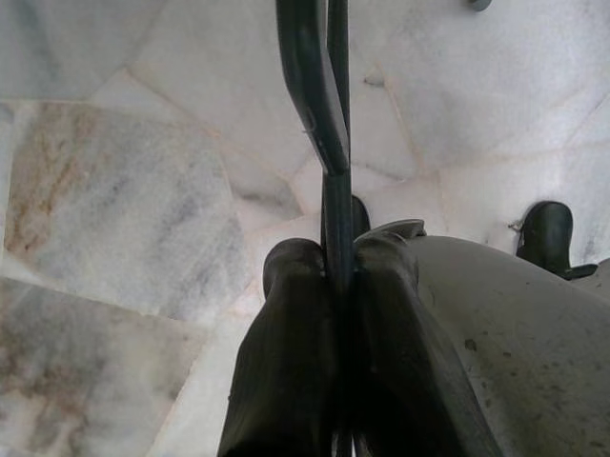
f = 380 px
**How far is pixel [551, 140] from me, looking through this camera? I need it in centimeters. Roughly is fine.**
Depth: 58cm.

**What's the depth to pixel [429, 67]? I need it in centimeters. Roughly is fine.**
Approximately 57cm.

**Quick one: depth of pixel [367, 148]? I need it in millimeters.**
Depth: 590mm.

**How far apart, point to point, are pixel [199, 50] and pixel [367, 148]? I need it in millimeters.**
The distance is about 296mm.

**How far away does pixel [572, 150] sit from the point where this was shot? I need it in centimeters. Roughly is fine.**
Pixel [572, 150] sits about 58cm away.

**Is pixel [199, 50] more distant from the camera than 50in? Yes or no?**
No

